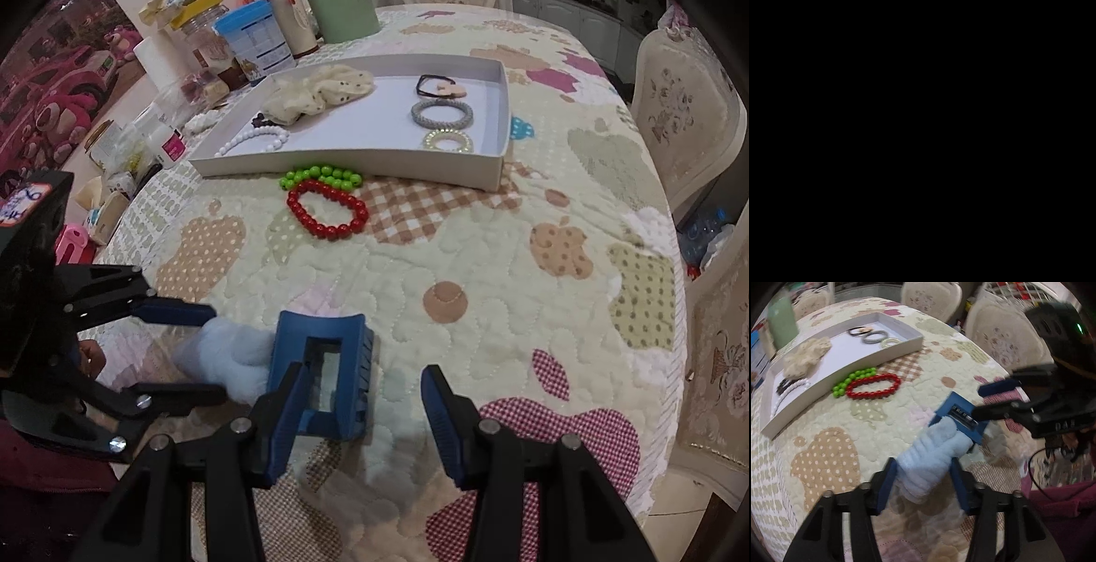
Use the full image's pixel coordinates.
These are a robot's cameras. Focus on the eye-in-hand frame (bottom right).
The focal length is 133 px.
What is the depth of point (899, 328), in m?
0.239
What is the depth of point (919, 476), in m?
0.103
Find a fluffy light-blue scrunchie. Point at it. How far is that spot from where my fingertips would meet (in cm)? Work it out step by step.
Where the fingertips would meet: pixel (923, 461), depth ≈ 13.1 cm
Fluffy light-blue scrunchie: pixel (929, 454), depth ≈ 11.0 cm
Ahead = object depth − fingertip depth = 11.0 − 13.1 = -2.1 cm
Right of the fingertips ≈ 0.5 cm
Down from the fingertips ≈ -1.1 cm
Total distance = √(ahead² + right² + down²) = √((-2.1)² + 0.5² + (-1.1)²) = 2.4 cm
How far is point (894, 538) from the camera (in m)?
0.103
